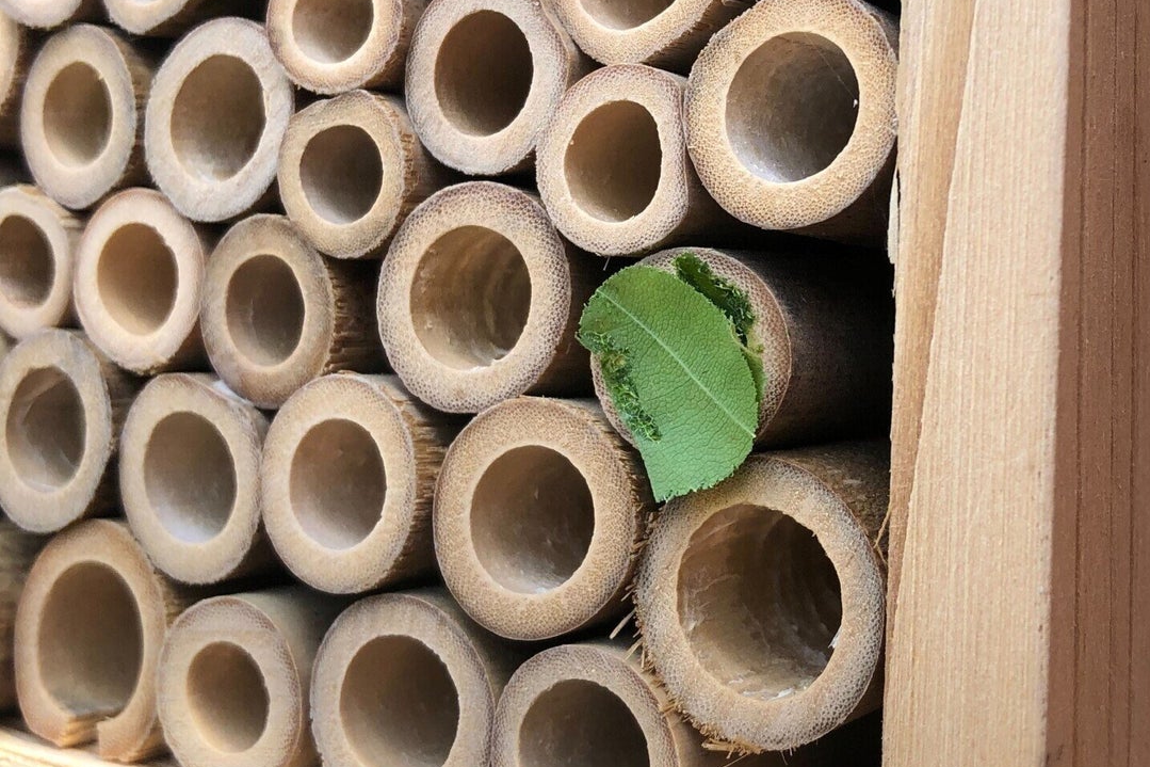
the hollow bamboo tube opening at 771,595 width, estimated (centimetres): 1.5
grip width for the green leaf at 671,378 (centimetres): 0.8
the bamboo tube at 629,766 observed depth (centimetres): 18.1
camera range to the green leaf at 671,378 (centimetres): 16.6
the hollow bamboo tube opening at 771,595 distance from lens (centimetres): 17.8
